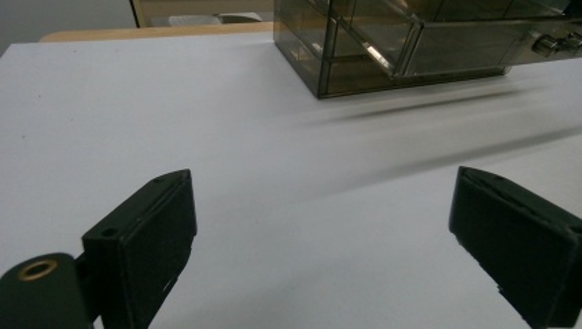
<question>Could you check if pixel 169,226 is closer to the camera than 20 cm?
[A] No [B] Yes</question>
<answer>B</answer>
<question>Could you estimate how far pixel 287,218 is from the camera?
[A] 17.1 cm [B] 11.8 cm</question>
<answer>A</answer>
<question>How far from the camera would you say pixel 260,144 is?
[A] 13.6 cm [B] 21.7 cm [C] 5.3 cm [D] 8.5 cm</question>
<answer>B</answer>
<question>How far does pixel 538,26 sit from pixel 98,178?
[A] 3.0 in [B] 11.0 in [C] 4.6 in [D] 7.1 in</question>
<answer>B</answer>
